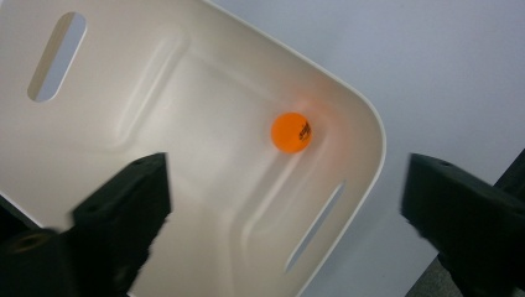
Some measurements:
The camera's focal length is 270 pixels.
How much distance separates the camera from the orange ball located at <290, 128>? 29 cm
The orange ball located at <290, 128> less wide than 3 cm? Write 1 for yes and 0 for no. 0
